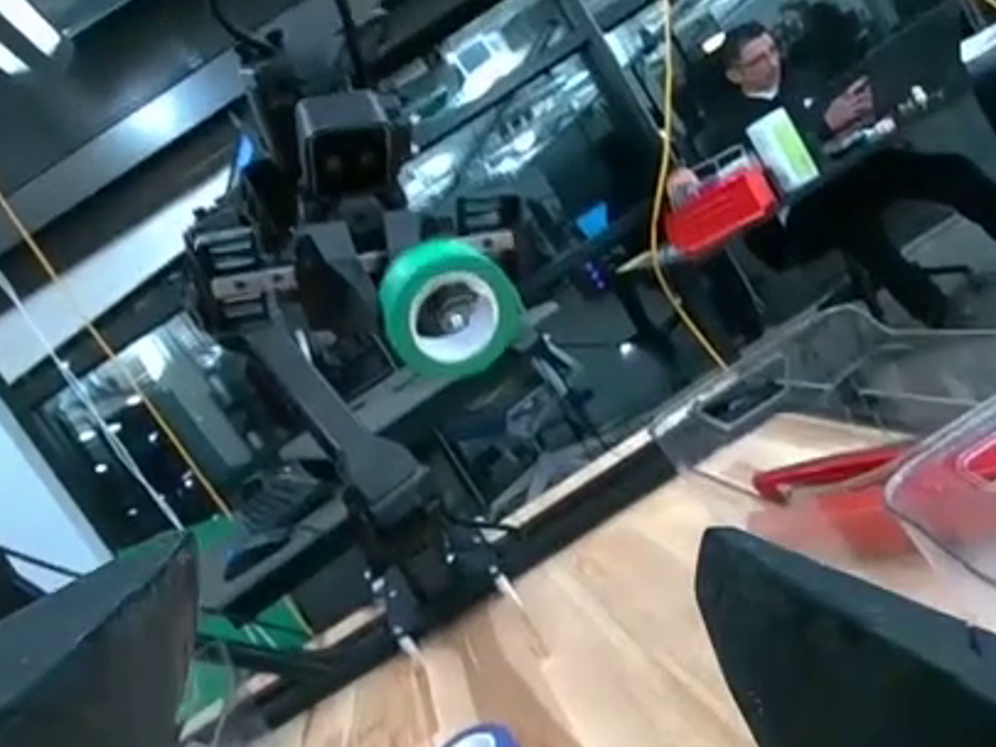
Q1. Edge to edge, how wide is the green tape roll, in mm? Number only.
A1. 65

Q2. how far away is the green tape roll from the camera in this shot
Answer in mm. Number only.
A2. 357

